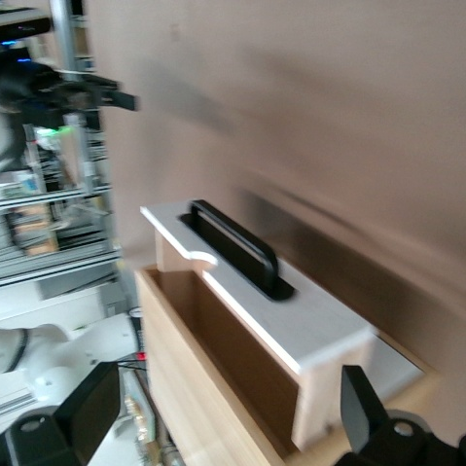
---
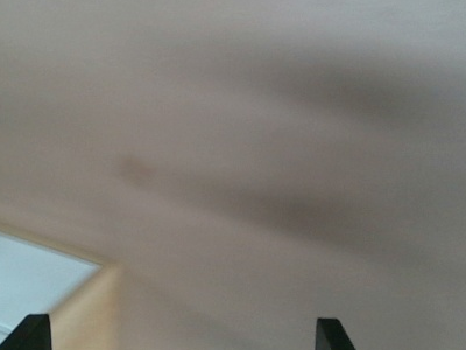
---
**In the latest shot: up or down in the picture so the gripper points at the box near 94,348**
down

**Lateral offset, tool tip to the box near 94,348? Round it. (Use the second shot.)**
left: 10 cm

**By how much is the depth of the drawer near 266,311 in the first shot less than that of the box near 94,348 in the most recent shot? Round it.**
11 cm

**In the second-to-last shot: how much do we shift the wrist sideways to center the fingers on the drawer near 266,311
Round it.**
right: 2 cm

